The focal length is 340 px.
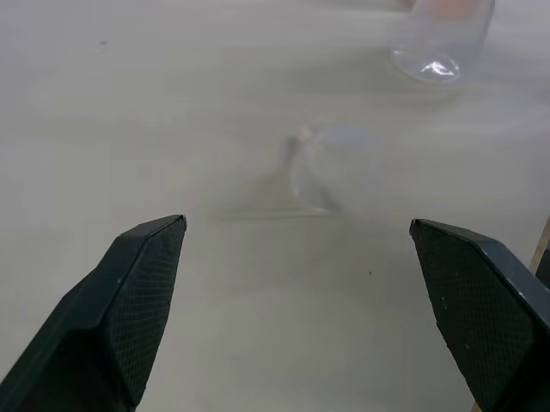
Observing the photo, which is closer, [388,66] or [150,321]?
[150,321]

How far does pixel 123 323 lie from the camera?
6.1 cm

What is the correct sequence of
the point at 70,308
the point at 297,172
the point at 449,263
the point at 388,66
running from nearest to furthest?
the point at 70,308 → the point at 449,263 → the point at 297,172 → the point at 388,66

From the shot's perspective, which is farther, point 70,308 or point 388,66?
point 388,66

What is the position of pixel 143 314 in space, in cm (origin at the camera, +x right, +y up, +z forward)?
(-2.7, -2.3, 6.9)

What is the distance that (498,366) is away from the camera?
0.064m

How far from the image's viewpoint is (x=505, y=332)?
62 millimetres

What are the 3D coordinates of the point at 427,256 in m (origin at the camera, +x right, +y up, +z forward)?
(0.043, -0.014, 0.093)

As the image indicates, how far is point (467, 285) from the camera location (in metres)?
0.073

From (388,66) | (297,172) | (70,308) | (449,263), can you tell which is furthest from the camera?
(388,66)

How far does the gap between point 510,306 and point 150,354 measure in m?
0.074

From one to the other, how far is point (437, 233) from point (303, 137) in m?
0.191

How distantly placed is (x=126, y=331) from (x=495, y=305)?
0.236 feet

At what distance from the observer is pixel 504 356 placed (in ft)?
0.204

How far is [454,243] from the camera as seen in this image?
0.079 m

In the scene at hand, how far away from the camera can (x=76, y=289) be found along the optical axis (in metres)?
0.062

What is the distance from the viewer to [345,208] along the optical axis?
224 mm

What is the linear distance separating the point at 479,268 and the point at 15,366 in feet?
0.286

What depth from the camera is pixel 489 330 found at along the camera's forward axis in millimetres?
66

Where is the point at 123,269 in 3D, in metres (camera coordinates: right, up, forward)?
(-0.029, -0.012, 0.064)

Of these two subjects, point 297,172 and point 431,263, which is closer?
point 431,263

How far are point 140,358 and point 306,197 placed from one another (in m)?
0.174
